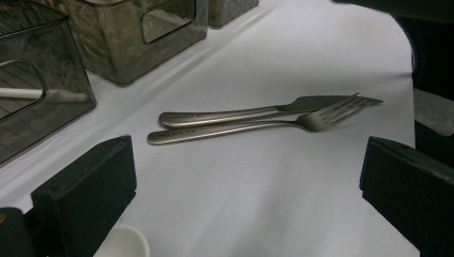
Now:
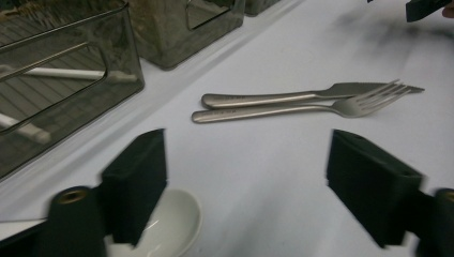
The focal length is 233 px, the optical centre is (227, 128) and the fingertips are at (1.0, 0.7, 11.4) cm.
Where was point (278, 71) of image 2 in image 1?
[242, 85]
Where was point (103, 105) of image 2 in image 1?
[44, 128]
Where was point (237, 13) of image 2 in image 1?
[199, 25]
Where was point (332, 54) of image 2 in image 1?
[296, 67]
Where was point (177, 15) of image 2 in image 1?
[130, 28]
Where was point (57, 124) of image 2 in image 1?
out of view
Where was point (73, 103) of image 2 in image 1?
[6, 127]
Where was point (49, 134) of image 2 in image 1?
out of view
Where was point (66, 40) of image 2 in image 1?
out of view
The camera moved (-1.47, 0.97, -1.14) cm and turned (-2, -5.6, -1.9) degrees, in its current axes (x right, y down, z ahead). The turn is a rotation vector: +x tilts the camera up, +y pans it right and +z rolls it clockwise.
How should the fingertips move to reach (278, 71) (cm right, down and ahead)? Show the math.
Same point in image 1: (242, 85)
Lens distortion: small
Without the rotation = (242, 85) rotated by (2, 5.6, 1.9) degrees = (267, 77)
Parallax in x = 267 - 278 = -11 px
Pixels from centre = 267 - 227 = 40 px
Depth = (focal length × move right - pixels from centre × move ahead) / parallax = (233 × (-1.47) - 40 × (-1.14)) / (-11) = (-342.51 - (-45.6)) / (-11) = -296.91 / (-11) = 27.0 cm
Right of the camera = (x - centre x) × depth / focal length = (278 - 227) × 27.0 / 233 = 5.9 cm
Down from the camera = (y - centre y) × depth / focal length = (71 - 128) × 27.0 / 233 = -6.6 cm
Offset = (right, down, depth) - fingertips = (5.9, -6.6, 27.0) - (1.0, 0.7, 11.4) = (4.9, -7.3, 15.6) cm
Would the fingertips close on that exact spot? no
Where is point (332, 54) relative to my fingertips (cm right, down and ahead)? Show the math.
Same point in image 1: (296, 67)
Lens distortion: small
Without the rotation = (296, 67) rotated by (2, 5.6, 1.9) degrees = (325, 59)
Parallax in x = 325 - 332 = -7 px, too small to triangulate
Depth ≈ 29.2 cm
Right of the camera ≈ 13.3 cm
Down from the camera ≈ -9.4 cm
Offset = (right, down, depth) - fingertips = (13.3, -9.4, 29.2) - (1.0, 0.7, 11.4) = (12.3, -10.1, 17.8) cm
Would the fingertips close on that exact spot? no
